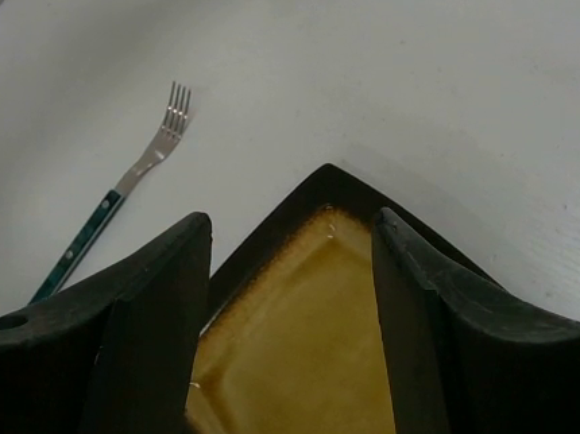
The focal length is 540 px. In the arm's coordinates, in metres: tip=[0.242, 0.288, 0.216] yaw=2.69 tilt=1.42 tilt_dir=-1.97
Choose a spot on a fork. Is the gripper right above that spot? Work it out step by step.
Fork: at (173, 127)
Spot straight below the gripper: (411, 347)
Gap right in the image ≈ -0.172 m
Gap up in the image ≈ 0.183 m
Image right, in the arm's axes = (cos(yaw), sin(yaw)) = (cos(2.69), sin(2.69)) = (-0.900, 0.436)
Image up, in the arm's axes = (-sin(yaw), cos(yaw)) = (-0.436, -0.900)
Move = gap right · image right + gap up · image up = -0.172 · (-0.900, 0.436) + 0.183 · (-0.436, -0.900) = (0.075, -0.240) m
New position = tip + move = (0.242, 0.288) + (0.075, -0.240) = (0.317, 0.048) m
Distance to move = √(0.075² + (-0.240)²) = 0.251 m
Lined up (within 0.02 m)? 0.251 ≥ 0.02, so no
